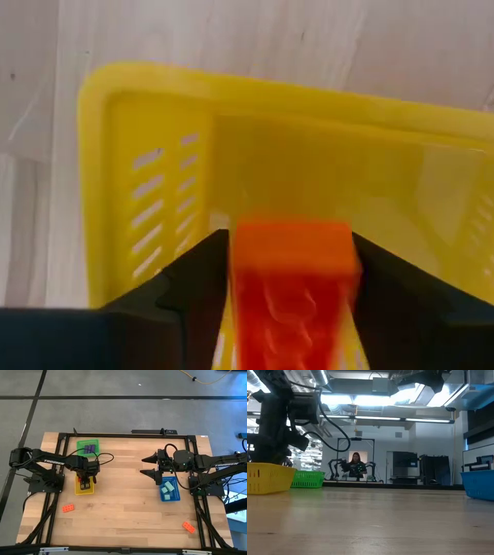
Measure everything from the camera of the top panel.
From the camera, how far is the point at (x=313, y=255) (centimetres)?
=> approximately 8.3 centimetres
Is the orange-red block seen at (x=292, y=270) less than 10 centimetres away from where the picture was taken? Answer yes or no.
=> yes
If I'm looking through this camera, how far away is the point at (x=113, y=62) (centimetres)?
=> approximately 11.0 centimetres
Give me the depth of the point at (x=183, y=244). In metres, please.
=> approximately 0.124 metres
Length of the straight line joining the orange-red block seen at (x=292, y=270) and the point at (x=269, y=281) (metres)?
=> approximately 0.006 metres
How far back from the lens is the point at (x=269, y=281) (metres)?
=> approximately 0.082 metres
